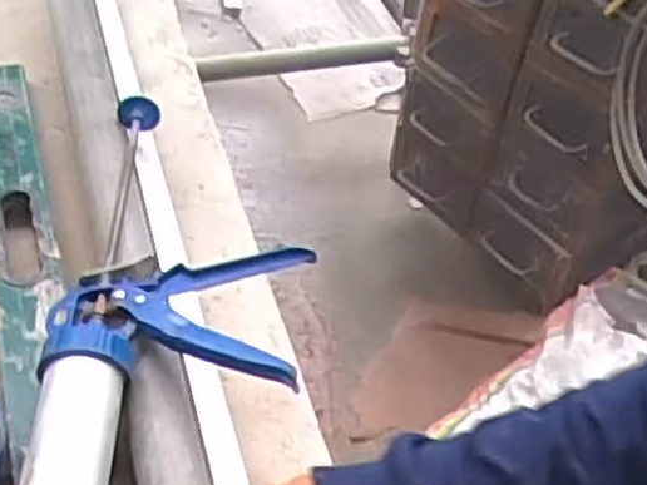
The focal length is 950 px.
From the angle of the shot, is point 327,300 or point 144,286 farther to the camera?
point 327,300

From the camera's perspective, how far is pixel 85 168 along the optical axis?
0.84 meters

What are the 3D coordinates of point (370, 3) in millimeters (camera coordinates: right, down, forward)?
(126, -646, 2589)

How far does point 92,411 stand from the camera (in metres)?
0.61

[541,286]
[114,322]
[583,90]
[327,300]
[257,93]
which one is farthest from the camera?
[257,93]

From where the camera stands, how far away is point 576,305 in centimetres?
154.3

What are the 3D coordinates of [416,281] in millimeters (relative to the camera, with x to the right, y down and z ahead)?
(184, 77, 1875)

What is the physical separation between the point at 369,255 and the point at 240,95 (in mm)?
575

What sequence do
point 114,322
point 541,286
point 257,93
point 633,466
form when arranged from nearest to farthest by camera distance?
1. point 633,466
2. point 114,322
3. point 541,286
4. point 257,93

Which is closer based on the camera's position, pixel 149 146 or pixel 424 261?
pixel 149 146

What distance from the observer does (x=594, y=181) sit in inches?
59.87

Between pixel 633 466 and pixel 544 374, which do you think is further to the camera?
pixel 544 374

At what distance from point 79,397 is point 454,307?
126.8cm

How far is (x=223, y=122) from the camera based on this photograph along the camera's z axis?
2.25 meters

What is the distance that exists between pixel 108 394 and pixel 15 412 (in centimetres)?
10.3

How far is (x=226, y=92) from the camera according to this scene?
2.19 meters

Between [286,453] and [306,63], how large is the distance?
153.2 cm

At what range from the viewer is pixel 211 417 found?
2.367ft

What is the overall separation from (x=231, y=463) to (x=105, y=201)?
250 mm

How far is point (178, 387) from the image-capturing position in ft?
2.21

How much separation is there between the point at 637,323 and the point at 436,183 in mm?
428

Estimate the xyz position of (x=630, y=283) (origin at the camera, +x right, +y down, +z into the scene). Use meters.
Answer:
(0.523, 0.072, 1.635)

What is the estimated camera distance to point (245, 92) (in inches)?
88.76
